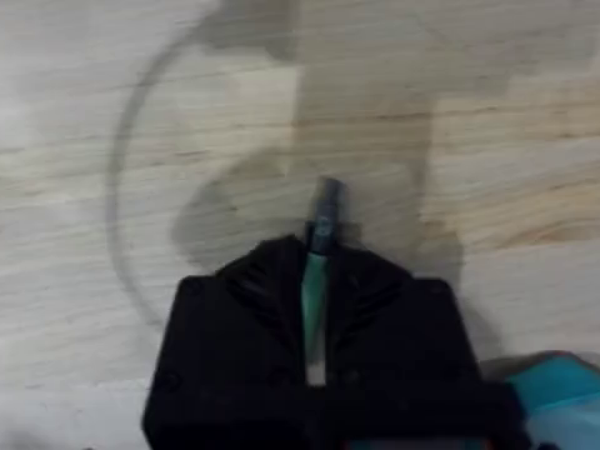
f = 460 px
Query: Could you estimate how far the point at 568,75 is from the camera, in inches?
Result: It's 7.2 inches away.
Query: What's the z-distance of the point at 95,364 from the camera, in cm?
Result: Approximately 22.7 centimetres.
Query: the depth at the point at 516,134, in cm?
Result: 19.0 centimetres or so.
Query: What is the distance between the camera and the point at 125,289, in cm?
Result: The depth is 21.6 centimetres.
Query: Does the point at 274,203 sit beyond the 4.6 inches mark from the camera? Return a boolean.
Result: true
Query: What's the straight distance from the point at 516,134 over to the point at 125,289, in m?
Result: roughly 0.188 metres
